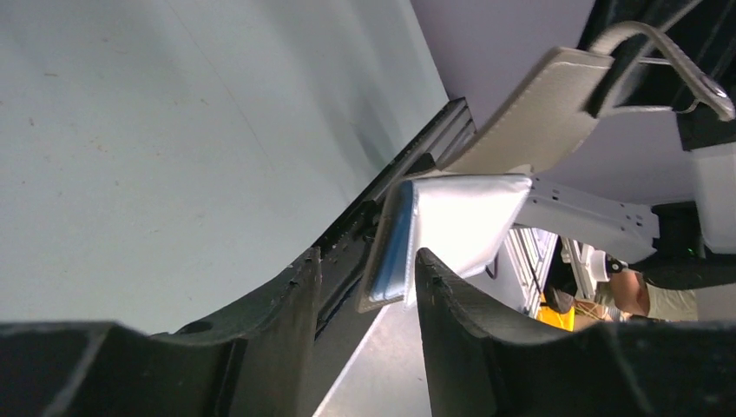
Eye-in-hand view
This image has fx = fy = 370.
Depth to the point at (280,209), please. Give it in millimeters. Number only.

399

Depth to the point at (626,183), please. Give it in millimeters. Number only.

697

Depth to the point at (444,186), please. Give it in millimeters. Number only.

163

Depth to the point at (120,129), please. Give it in millimeters. Number only.

291

